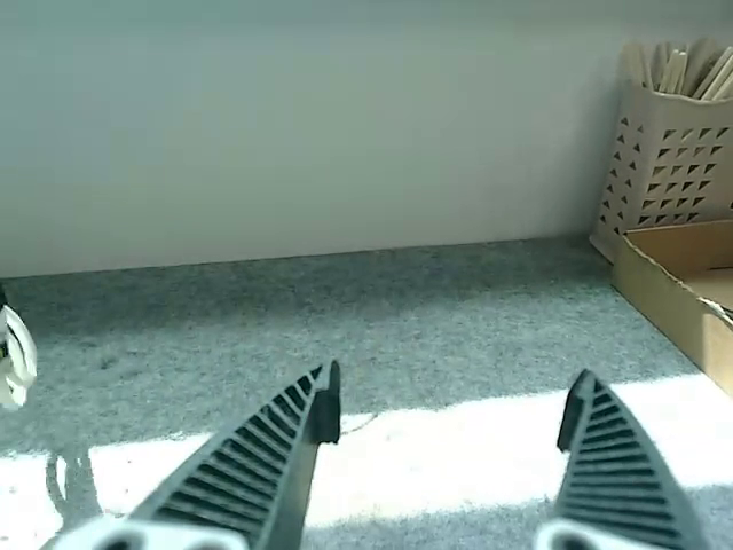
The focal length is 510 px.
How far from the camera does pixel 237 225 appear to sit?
0.50m

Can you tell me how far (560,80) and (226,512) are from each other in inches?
19.46

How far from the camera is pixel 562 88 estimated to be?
1.592 feet

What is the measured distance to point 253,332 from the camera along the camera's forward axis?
1.348 feet

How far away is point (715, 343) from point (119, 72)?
1.607ft

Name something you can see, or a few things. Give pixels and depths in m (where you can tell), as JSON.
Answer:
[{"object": "cardboard box", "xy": [682, 288], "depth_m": 0.390}, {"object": "pull ring", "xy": [13, 356]}]

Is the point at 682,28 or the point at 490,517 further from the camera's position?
the point at 682,28

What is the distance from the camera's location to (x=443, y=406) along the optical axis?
1.117ft

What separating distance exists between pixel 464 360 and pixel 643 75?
0.31 m

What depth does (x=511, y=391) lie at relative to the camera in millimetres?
352

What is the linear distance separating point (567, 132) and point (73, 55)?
436 mm

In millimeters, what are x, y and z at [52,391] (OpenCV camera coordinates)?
(-226, 79, 356)

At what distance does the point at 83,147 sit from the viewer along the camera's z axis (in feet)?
1.43

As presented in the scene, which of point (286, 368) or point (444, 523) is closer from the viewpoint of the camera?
point (444, 523)

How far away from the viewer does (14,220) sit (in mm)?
457

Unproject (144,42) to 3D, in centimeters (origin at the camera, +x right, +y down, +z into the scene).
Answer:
(-18.3, -18.2, 40.4)

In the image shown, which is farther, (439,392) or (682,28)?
(682,28)

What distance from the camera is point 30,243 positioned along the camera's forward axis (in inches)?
18.52
